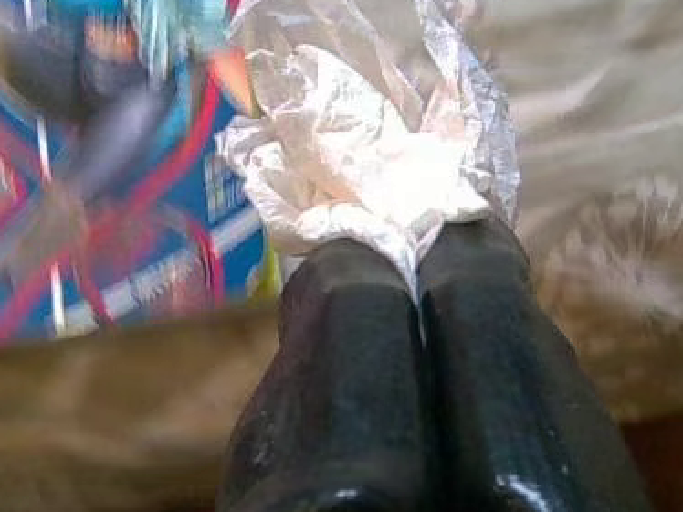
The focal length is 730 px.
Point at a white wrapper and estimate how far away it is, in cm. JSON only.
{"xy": [373, 152], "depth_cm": 10.4}
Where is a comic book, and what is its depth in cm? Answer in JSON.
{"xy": [35, 75], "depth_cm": 23.5}
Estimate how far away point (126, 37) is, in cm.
23.5
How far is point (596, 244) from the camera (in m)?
0.27
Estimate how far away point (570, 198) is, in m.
0.26
